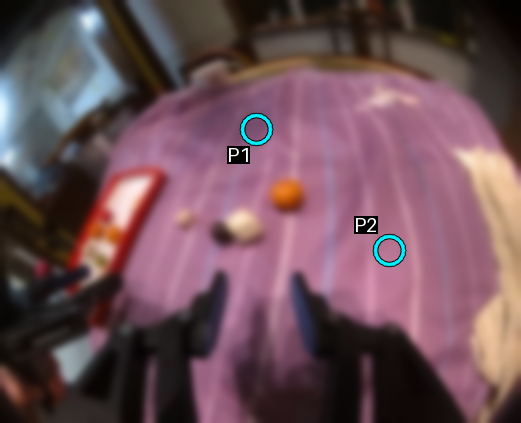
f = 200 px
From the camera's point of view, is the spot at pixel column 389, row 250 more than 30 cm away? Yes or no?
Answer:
No.
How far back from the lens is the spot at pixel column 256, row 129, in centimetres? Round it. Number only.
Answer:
32
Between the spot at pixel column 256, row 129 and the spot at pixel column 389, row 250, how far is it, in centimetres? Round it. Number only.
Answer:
28
